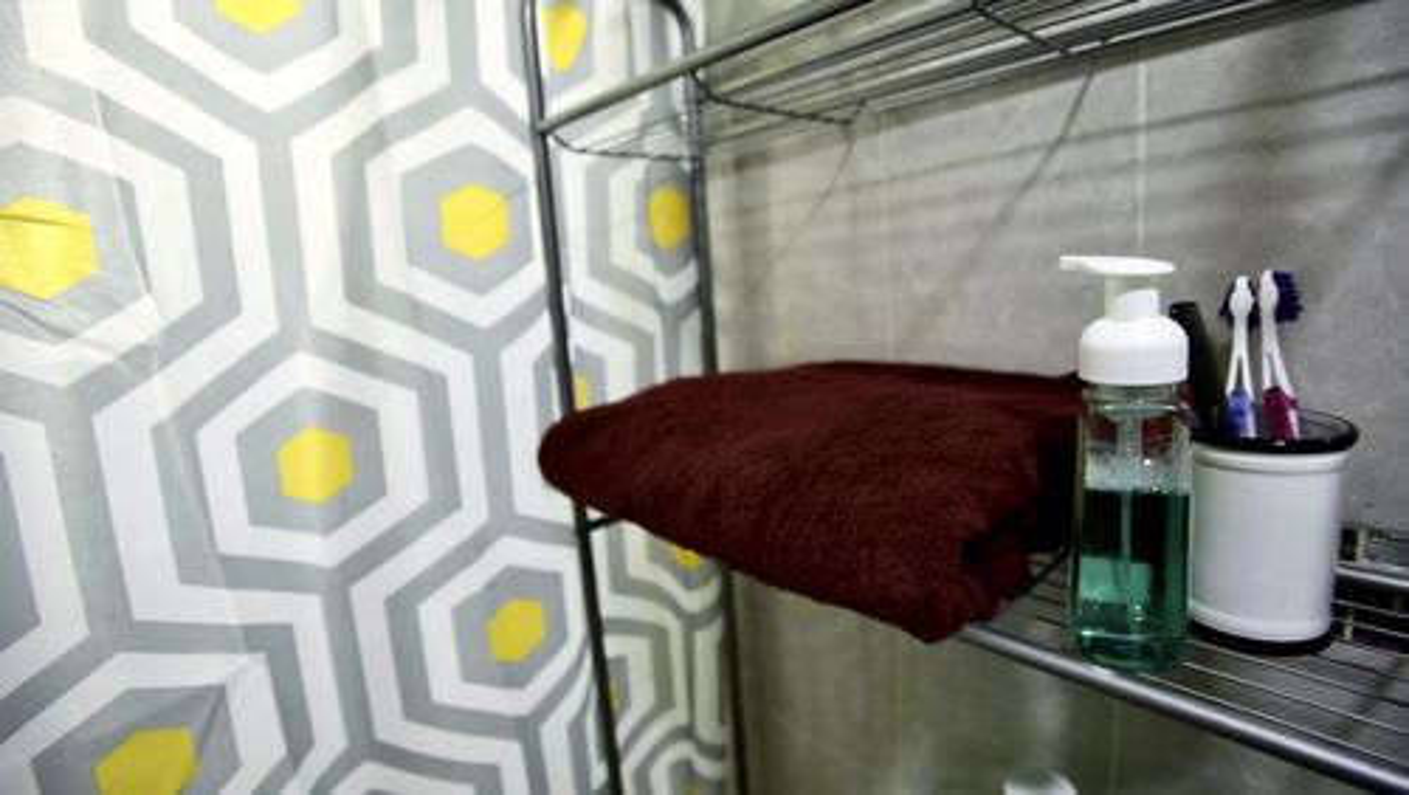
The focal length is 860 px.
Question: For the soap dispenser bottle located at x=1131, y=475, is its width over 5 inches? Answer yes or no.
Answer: No

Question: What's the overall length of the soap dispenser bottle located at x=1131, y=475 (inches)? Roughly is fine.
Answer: 7 inches

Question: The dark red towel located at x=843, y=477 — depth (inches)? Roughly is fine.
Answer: 17 inches

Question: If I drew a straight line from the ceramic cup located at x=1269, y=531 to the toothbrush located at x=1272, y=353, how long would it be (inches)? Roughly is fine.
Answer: 4 inches

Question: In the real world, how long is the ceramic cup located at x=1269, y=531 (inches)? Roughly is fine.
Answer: 4 inches

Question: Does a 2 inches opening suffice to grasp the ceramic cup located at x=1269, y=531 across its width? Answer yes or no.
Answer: No

